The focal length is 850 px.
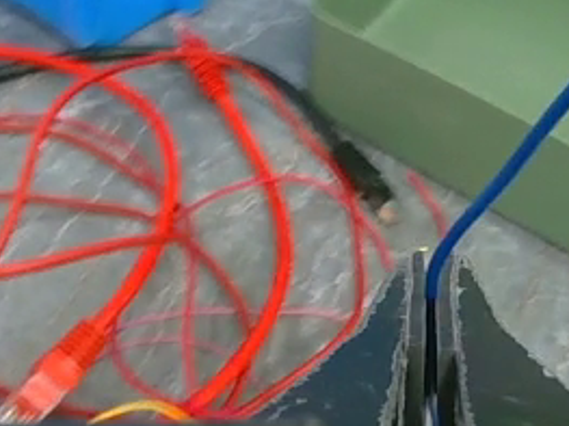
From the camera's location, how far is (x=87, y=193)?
1.157 ft

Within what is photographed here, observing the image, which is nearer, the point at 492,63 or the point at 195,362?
the point at 195,362

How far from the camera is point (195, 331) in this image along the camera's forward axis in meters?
0.317

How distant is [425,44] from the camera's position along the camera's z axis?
41.7 cm

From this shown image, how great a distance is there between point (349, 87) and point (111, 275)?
12.0 cm

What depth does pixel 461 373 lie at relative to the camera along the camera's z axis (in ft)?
0.295

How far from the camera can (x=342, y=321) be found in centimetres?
32.4

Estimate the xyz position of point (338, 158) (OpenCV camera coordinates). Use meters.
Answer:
(0.024, -0.023, 0.362)

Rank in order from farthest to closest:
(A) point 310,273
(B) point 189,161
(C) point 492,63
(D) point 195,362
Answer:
1. (C) point 492,63
2. (B) point 189,161
3. (A) point 310,273
4. (D) point 195,362

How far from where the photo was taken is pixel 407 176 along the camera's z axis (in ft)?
1.206

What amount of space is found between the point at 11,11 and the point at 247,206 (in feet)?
0.495

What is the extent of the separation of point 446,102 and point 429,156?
0.035 m

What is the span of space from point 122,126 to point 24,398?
13.5cm

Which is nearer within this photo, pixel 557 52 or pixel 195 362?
pixel 195 362

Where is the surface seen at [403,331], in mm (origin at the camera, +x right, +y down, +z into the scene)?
(15, 15, 105)

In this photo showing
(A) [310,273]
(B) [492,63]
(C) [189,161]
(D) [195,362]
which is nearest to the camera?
(D) [195,362]

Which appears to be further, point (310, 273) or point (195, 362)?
point (310, 273)

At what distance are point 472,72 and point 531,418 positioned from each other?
35.0 cm

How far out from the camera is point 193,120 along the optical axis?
14.93 inches

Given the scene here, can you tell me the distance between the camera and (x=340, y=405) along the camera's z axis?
3.30 inches

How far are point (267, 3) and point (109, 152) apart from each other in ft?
0.394

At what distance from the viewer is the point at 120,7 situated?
1.250 feet

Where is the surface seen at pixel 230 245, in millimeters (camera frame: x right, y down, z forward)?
(-20, 12, 342)
